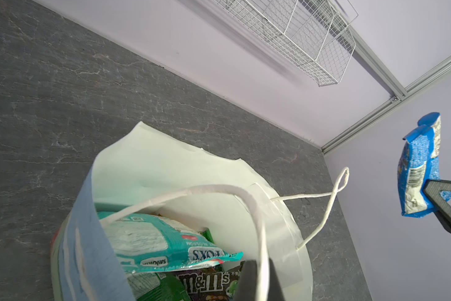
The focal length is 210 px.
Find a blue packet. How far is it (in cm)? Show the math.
Position in the image: (419, 158)
Edges: (417, 217), (419, 119)
Apparent size = √((419 − 417)² + (217 − 119)²) = 98 px
Physical size ≈ 10.7 cm
Distance = focal length × physical size / apparent size = 210 × 10.7 / 98 = 22.9 cm
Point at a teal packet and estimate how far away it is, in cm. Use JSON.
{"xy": [154, 244], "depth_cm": 19.4}
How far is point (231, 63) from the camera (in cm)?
66.0
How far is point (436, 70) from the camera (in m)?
0.751
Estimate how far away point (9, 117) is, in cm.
32.9
